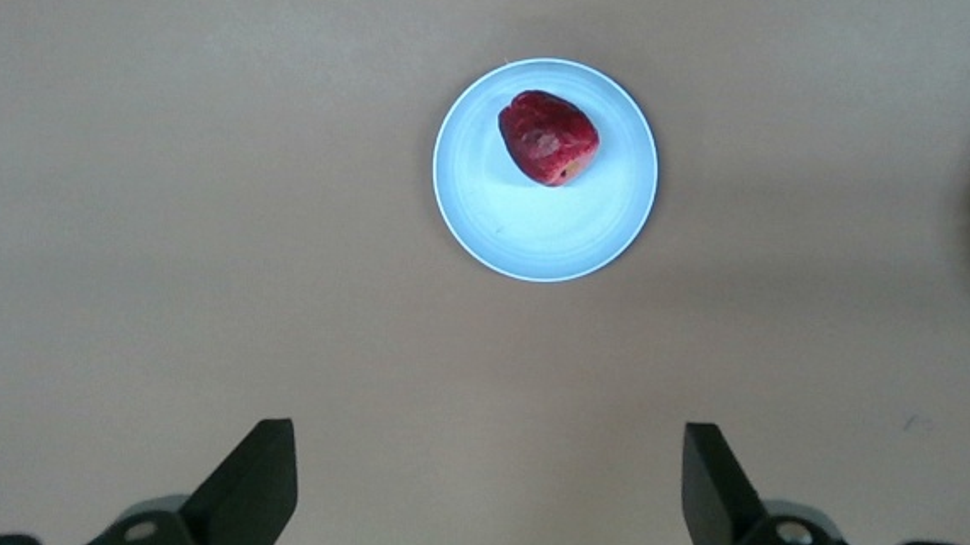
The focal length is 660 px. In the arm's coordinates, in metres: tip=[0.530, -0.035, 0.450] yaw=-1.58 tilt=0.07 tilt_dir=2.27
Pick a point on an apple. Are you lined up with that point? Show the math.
Apple: pixel (552, 141)
Going straight down, the gripper lands at: (543, 216)
Gap right in the image: about 0.010 m
Gap up in the image: about 0.070 m
Image right, in the arm's axes = (cos(yaw), sin(yaw)) = (cos(-1.58), sin(-1.58)) = (-0.009, -1.000)
Image up, in the arm's axes = (-sin(yaw), cos(yaw)) = (1.000, -0.009)
Move = gap right * image right + gap up * image up = 0.010 * (-0.009, -1.000) + 0.070 * (1.000, -0.009) = (0.070, -0.011) m
Target = tip + move = (0.530, -0.035) + (0.070, -0.011) = (0.600, -0.046) m
Distance to move = sqrt(0.070^2 + (-0.011)^2) = 0.071 m
Lined up (within 0.02 m)? 0.071 >= 0.02, so no
